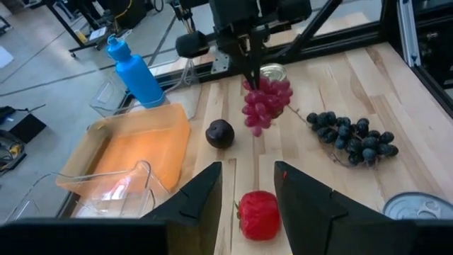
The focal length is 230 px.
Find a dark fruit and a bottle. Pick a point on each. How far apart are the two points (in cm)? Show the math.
Dark fruit: pixel (219, 133), depth ~ 44.7 cm
Bottle: pixel (134, 73), depth ~ 57.0 cm
Gap across the image ~ 26.3 cm
Depth gap = 57.0 - 44.7 = 12.3 cm
Straight-line distance = sqrt(gap across the image**2 + depth gap**2) = sqrt(26.3**2 + 12.3**2) = 29.0 cm
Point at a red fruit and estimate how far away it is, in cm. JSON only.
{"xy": [258, 214], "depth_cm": 30.3}
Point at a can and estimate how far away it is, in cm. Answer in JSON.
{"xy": [413, 205], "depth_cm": 28.0}
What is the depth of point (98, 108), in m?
0.566
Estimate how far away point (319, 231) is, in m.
0.065
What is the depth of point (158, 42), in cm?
346.3
